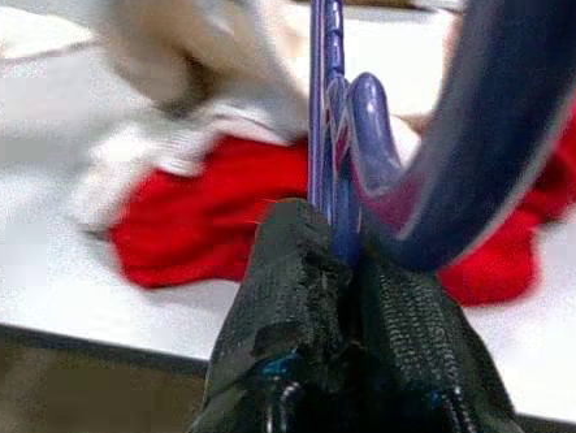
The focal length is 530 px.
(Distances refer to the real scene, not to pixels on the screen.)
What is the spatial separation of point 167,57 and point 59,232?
15.1cm

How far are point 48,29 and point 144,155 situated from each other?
44.9 centimetres

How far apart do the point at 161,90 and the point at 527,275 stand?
0.252 metres

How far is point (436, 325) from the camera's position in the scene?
0.205 feet

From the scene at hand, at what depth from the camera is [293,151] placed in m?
0.323

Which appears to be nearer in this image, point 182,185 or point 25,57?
point 182,185

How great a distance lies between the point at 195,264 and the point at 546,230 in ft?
0.806

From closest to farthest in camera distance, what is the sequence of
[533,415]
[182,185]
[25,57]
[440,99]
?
1. [440,99]
2. [533,415]
3. [182,185]
4. [25,57]

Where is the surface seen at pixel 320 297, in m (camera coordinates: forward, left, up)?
(0.066, -0.004, -0.010)

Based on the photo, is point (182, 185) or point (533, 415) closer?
point (533, 415)

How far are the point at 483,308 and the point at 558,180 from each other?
10.8 cm

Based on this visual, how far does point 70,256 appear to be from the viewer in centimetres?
35.5

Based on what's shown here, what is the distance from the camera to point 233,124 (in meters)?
0.323

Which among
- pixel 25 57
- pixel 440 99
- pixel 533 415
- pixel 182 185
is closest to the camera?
pixel 440 99

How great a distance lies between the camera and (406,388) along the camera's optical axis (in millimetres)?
58

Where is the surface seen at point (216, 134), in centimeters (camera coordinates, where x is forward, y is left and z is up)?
(31.7, 4.3, 4.9)

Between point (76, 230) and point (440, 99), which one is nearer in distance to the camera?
point (440, 99)

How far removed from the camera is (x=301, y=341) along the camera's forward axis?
5.9cm

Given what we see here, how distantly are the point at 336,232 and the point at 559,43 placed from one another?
0.153ft

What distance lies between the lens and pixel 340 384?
6.1cm

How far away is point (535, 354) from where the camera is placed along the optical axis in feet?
0.944

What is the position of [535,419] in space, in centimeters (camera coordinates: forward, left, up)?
(26.1, -12.2, -10.0)

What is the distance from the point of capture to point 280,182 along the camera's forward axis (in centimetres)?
30.3
